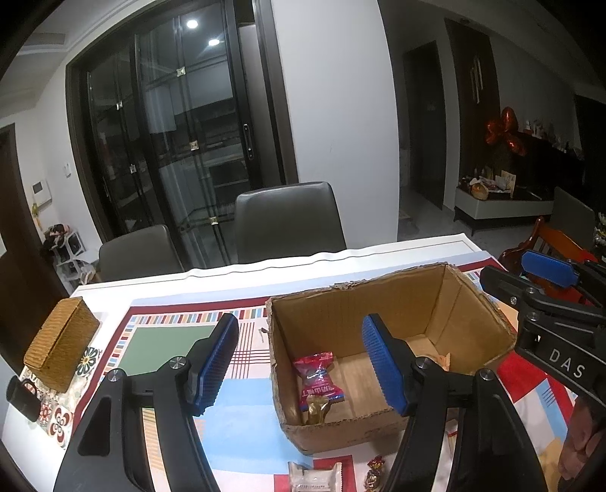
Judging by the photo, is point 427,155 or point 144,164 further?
point 427,155

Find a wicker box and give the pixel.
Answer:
[61, 344]

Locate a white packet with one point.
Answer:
[314, 477]

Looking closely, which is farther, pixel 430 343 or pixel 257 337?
pixel 257 337

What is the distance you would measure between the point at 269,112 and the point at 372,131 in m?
0.566

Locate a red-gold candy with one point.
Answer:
[374,473]

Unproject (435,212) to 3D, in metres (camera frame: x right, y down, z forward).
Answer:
(1.594, -0.528, 2.374)

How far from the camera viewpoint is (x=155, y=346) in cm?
38.1

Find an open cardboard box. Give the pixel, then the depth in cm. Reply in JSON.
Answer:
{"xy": [469, 314], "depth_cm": 21.7}

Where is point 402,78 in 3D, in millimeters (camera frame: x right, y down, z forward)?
(1442, -2526, 2338)

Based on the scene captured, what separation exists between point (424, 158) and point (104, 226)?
3566 millimetres

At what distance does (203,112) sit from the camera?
1.060 metres

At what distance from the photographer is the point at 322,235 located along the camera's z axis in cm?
81.9

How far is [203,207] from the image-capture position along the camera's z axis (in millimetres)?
1394

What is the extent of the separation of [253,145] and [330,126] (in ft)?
1.433

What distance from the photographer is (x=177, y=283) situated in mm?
564

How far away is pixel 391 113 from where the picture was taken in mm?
1012

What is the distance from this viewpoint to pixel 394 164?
1.168 m

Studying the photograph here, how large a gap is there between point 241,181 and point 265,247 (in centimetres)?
68.0

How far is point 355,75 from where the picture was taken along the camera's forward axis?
35.41 inches

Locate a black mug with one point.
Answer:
(22, 397)

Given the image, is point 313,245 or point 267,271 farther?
point 313,245

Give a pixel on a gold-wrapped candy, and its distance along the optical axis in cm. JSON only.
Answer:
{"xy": [318, 410], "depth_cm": 24.0}
